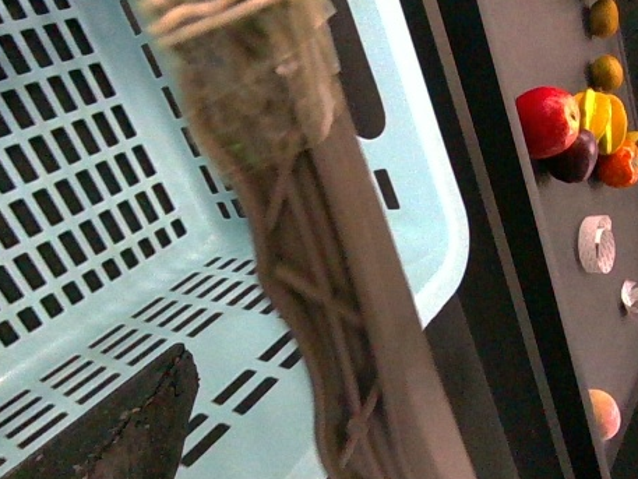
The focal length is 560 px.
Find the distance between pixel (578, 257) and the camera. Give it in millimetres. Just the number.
945
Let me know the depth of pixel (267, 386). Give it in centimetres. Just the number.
25.1
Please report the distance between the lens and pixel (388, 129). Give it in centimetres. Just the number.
29.9
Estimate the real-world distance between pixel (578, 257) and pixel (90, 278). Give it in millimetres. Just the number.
841
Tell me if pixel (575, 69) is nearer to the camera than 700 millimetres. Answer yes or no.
No
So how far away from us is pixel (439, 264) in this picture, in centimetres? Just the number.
29.4
